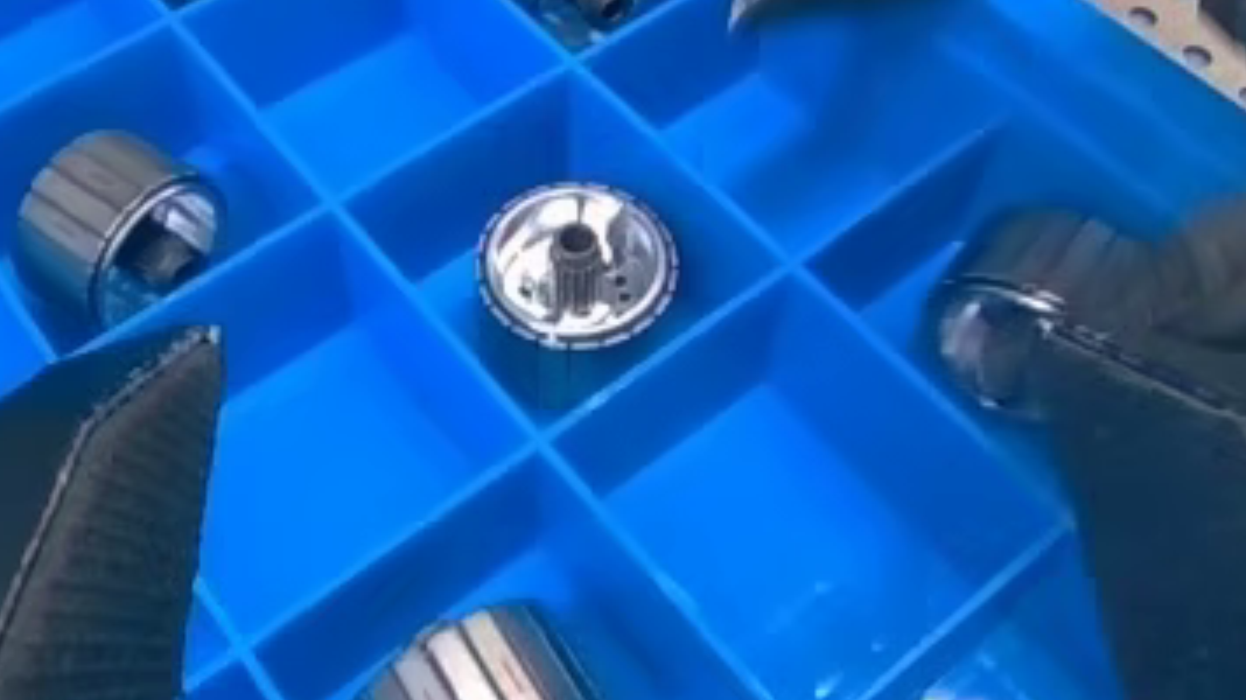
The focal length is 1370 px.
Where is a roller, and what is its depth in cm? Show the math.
Position in the image: (579, 267)
Edges: (497, 347), (640, 204)
Size in the image = sqrt((640 - 497)^2 + (347 - 204)^2) = 202 px
Physical size: about 3.5 cm
Depth = focal length * physical size / size in the image = 1370 * 3.5 / 202 = 23.7 cm
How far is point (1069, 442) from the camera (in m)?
0.10
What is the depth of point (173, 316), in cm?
21.9
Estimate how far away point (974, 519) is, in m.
0.21
